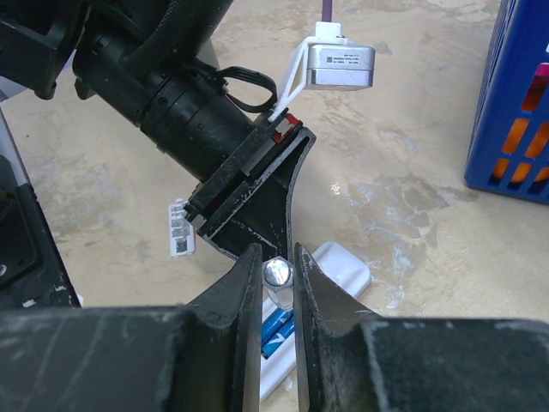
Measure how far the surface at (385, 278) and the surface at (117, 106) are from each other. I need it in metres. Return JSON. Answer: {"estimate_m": 0.230}
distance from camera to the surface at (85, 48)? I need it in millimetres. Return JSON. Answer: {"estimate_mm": 190}
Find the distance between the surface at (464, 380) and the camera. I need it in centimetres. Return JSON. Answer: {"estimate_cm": 3.1}
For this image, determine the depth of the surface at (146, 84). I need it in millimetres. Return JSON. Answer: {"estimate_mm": 196}
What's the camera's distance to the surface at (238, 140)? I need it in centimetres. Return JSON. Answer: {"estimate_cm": 21.1}
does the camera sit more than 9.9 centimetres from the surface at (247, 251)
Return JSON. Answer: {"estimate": true}
